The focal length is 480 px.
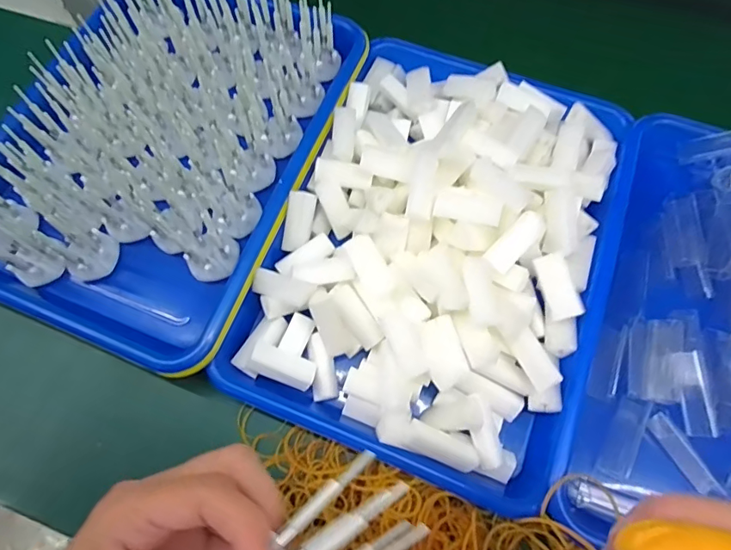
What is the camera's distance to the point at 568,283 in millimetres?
335

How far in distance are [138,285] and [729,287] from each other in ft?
1.449

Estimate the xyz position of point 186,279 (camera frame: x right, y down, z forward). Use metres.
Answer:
(-0.135, 0.003, 0.356)

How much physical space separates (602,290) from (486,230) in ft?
0.304

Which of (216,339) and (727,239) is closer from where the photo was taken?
(216,339)

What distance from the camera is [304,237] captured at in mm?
366

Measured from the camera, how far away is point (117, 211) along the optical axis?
366 millimetres

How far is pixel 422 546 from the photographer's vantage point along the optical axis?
291 millimetres

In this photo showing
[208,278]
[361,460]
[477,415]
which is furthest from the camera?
[208,278]

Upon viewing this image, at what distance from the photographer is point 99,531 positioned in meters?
0.193

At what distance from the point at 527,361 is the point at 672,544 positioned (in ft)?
0.544

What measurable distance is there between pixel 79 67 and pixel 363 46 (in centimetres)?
23.1

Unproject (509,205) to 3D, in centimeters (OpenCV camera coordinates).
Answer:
(10.1, -5.0, 34.2)

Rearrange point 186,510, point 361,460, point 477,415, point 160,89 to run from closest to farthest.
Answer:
1. point 186,510
2. point 361,460
3. point 477,415
4. point 160,89

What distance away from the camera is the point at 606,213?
0.373 meters

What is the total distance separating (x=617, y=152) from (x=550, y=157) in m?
0.056

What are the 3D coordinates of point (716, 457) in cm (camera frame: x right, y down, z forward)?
(22.7, 11.8, 32.4)

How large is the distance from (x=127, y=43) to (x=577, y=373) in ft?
1.401

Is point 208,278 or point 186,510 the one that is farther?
point 208,278

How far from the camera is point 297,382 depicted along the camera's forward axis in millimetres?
325

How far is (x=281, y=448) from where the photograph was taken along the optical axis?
0.333m

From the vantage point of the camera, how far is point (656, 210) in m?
0.383

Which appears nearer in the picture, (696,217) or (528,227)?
(528,227)
